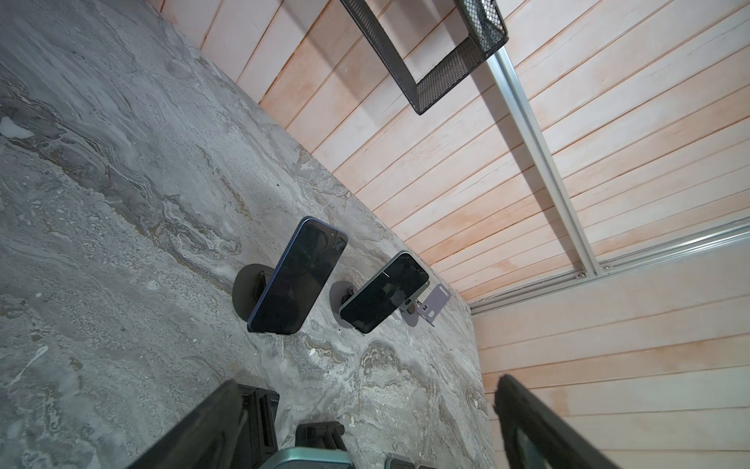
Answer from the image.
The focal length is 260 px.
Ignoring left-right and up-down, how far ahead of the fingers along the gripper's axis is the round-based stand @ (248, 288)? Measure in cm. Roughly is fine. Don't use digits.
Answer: Twenty-two centimetres.
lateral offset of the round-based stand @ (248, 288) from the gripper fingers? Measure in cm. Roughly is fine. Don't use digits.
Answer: Sixteen centimetres left.
